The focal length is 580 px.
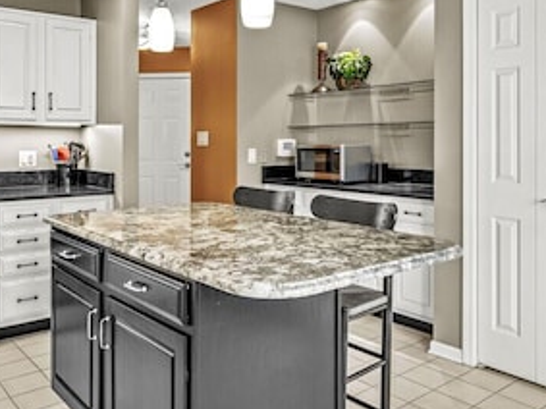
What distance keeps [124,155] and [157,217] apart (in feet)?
4.99

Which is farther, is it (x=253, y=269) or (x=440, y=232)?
(x=440, y=232)

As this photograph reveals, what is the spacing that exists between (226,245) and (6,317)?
7.96 ft

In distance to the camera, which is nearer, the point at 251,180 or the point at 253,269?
the point at 253,269

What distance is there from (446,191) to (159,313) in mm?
2109

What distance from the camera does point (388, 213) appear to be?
253 cm

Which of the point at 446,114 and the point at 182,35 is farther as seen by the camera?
the point at 182,35

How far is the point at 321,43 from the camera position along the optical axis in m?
5.16

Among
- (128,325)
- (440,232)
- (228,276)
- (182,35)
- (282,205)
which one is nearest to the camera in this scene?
(228,276)

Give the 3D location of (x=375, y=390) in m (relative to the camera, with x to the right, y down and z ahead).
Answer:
(0.51, 0.93, 3.06)

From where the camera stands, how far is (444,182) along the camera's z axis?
3417mm

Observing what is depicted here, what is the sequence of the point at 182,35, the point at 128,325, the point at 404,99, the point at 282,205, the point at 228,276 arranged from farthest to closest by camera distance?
the point at 182,35 → the point at 404,99 → the point at 282,205 → the point at 128,325 → the point at 228,276

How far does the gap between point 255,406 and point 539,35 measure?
228 cm

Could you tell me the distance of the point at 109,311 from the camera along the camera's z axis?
2166 millimetres

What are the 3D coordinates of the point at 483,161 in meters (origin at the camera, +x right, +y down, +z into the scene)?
(1.15, -0.25, 3.22)

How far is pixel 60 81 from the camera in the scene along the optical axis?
4.00 meters

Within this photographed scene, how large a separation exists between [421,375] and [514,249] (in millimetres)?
840

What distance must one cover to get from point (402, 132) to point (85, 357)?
3121mm

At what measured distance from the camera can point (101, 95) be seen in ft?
13.7

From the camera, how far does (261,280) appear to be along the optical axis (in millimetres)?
1485

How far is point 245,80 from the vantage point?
4881mm

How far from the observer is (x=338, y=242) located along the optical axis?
2.01 meters

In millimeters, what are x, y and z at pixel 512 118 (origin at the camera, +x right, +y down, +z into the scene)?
(1257, -464, 3068)
